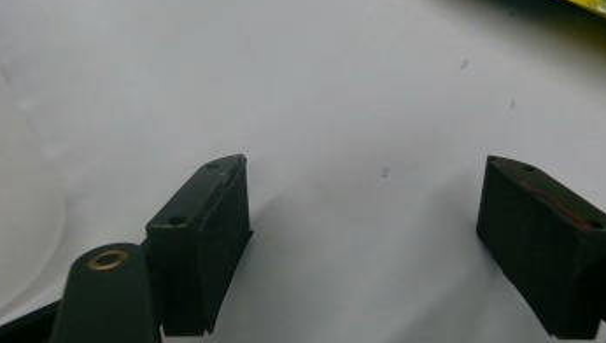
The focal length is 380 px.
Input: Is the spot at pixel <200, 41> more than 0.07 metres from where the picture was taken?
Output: yes
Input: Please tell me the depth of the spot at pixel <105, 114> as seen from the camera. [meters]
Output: roughly 0.126 metres
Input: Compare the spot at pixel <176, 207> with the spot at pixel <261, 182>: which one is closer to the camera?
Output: the spot at pixel <176, 207>
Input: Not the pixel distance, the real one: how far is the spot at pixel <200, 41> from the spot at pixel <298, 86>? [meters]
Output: roughly 0.043 metres
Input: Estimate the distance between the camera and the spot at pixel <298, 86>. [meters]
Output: roughly 0.128 metres
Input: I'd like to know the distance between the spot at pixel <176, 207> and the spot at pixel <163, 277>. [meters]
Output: roughly 0.012 metres
